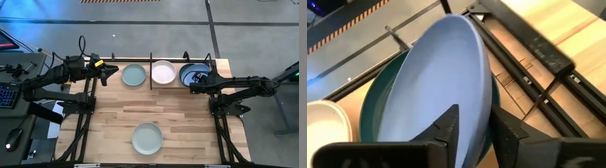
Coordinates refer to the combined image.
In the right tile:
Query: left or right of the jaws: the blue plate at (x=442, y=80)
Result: Left.
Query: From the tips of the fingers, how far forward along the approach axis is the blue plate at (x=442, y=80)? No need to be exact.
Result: 0.07 meters.
